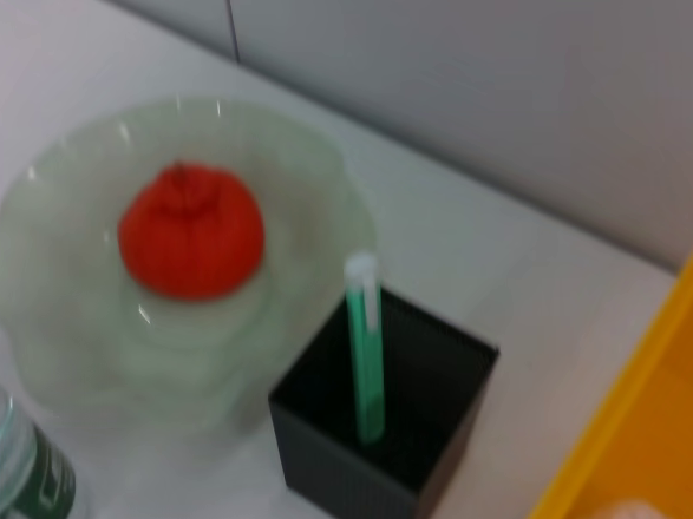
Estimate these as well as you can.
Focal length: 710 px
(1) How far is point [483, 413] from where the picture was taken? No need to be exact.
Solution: ~0.40m
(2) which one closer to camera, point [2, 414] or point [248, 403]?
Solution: point [2, 414]
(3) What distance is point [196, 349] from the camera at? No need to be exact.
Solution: ~0.42m
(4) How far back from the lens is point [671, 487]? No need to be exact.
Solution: ~0.37m
